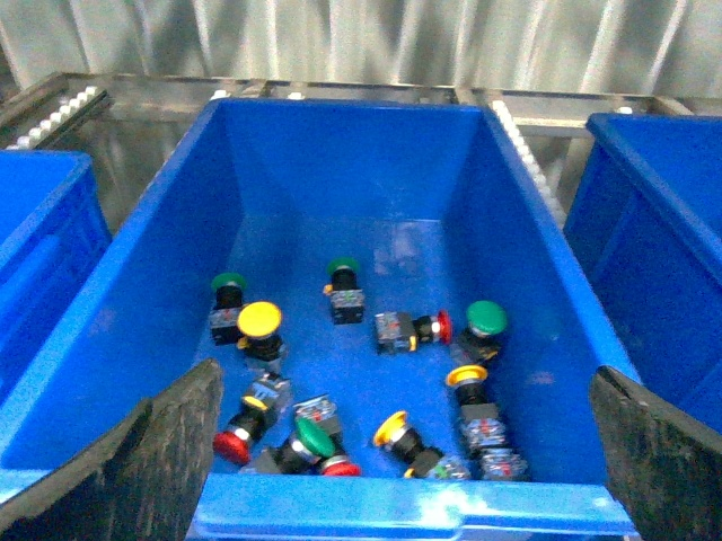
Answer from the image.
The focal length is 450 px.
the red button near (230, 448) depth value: 0.349 m
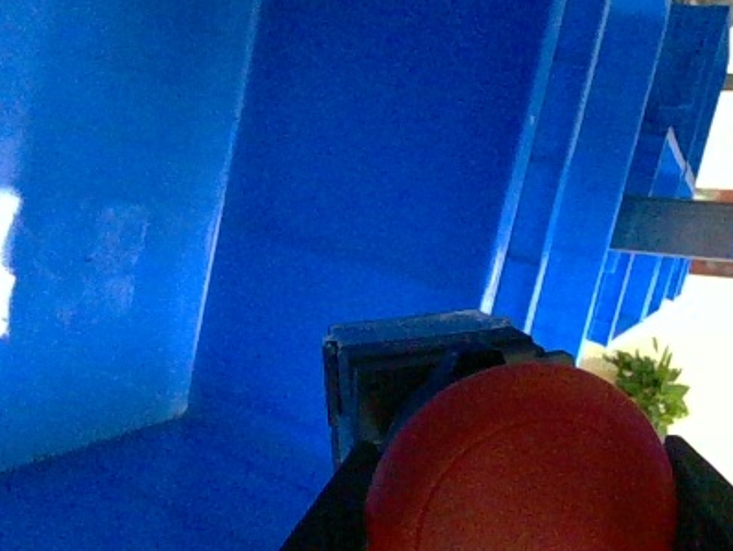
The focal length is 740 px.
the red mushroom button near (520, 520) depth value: 0.079 m
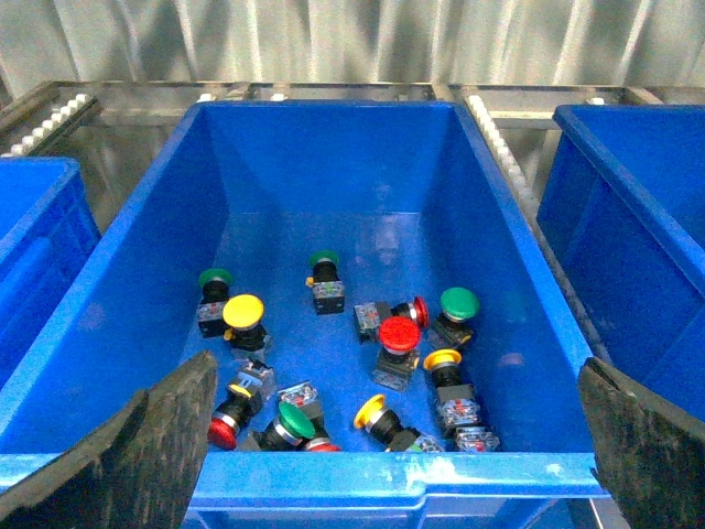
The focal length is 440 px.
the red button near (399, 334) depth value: 0.415 m
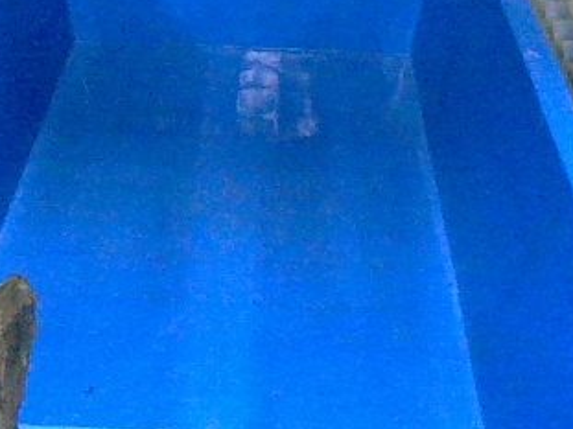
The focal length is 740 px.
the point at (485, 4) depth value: 0.485 m
